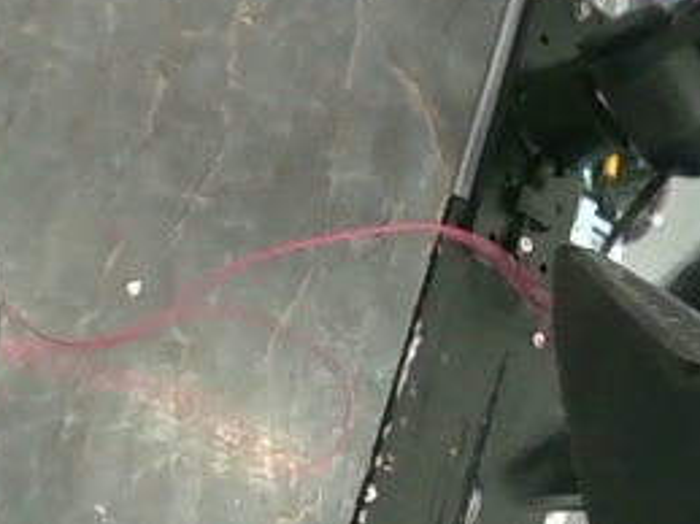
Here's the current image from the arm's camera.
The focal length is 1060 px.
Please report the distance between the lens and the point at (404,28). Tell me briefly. The estimated depth of the point at (404,28) from the camera is 0.610 metres.
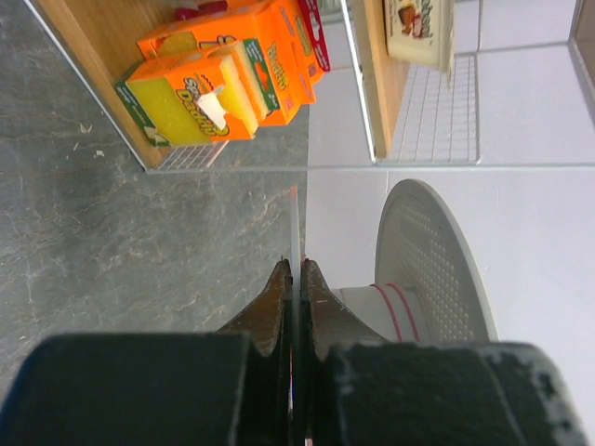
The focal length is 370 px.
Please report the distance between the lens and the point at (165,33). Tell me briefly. The estimated depth of the point at (165,33) from the camera is 0.336 metres.
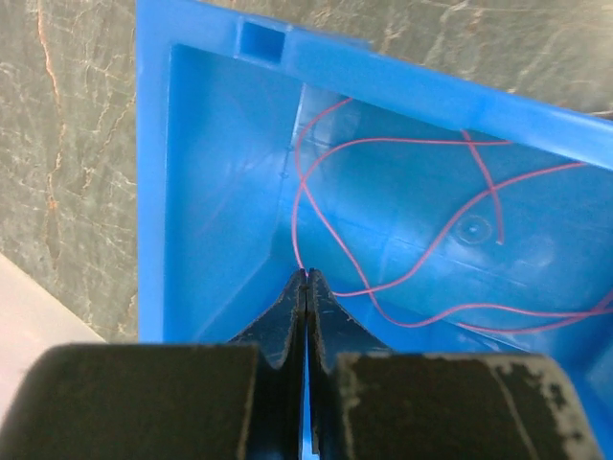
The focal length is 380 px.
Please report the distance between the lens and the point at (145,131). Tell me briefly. The estimated depth of the point at (145,131) from the camera is 0.111 metres.
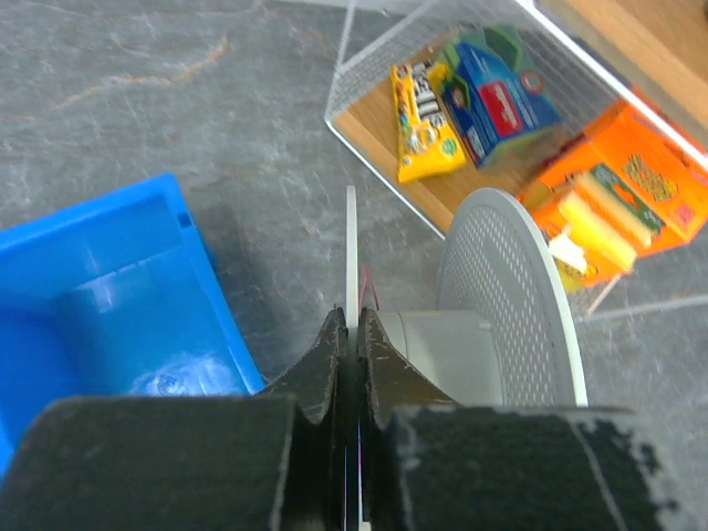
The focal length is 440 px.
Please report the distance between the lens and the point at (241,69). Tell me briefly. The estimated depth of the point at (241,69) from the camera is 0.446 metres.
